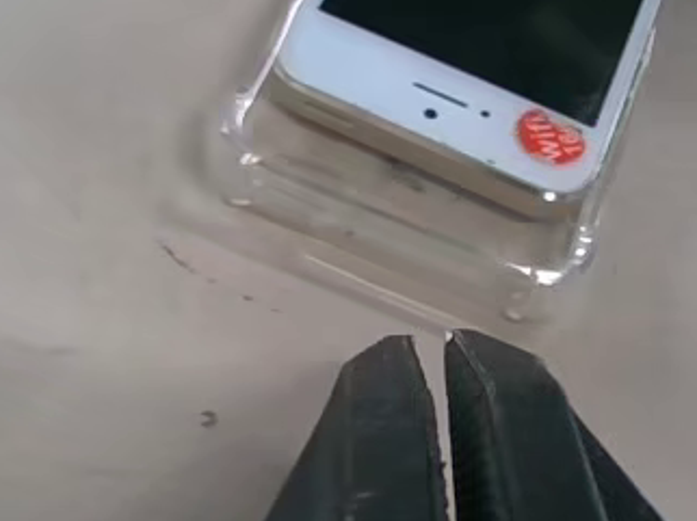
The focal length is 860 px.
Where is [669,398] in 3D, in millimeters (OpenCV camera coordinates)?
(46, 20, 121)

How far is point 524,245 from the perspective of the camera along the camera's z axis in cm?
13.1

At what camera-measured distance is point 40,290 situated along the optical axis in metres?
0.112

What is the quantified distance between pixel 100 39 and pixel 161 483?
0.254ft

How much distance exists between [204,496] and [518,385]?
1.64 inches

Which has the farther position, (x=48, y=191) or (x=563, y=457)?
(x=48, y=191)

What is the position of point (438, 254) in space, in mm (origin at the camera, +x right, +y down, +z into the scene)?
(13, -1, 128)

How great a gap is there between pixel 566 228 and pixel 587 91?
0.023 meters

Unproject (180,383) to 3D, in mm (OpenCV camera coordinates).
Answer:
(-21, 16, 108)

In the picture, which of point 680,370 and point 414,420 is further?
point 680,370

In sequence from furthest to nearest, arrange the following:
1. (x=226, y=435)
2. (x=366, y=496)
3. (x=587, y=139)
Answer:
(x=587, y=139) > (x=226, y=435) > (x=366, y=496)

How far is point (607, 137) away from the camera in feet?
0.442

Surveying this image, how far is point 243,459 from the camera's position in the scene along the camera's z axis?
0.103 metres

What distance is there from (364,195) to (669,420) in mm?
55

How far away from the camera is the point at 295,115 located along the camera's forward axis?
136 millimetres

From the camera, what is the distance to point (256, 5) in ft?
0.503

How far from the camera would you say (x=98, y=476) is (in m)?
0.098

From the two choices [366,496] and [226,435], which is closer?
[366,496]

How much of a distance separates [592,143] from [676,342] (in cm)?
3.3

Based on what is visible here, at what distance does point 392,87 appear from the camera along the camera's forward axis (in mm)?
134

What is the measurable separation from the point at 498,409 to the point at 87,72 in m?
0.094

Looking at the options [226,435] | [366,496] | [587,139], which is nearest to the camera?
[366,496]

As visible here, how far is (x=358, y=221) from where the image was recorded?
5.05 inches
